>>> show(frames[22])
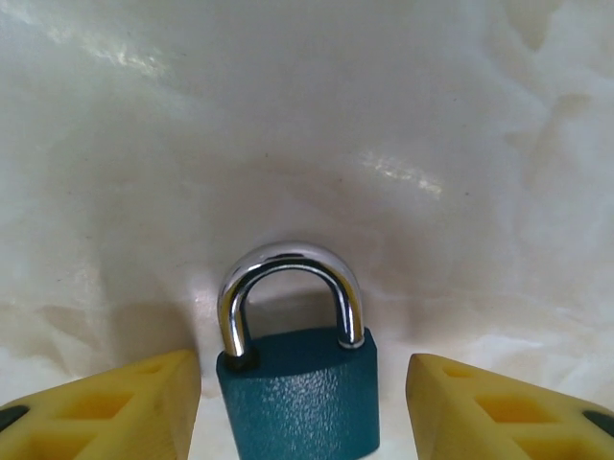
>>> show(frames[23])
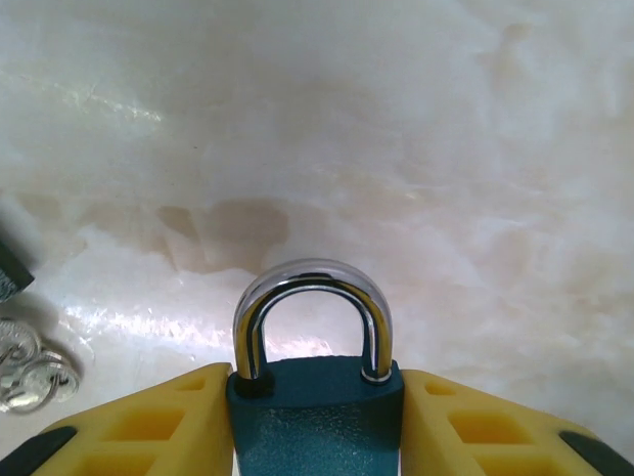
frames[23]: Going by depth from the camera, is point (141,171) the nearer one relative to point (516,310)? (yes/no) Yes
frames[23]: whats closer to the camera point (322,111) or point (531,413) Point (531,413)
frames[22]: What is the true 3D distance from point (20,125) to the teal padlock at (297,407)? 8.0 centimeters
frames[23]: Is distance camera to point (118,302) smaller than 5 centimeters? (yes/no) No
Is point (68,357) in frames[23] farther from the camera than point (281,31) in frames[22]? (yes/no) Yes
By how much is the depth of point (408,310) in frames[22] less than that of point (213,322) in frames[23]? 3.8 centimeters
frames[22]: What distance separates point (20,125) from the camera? 6.9 centimeters
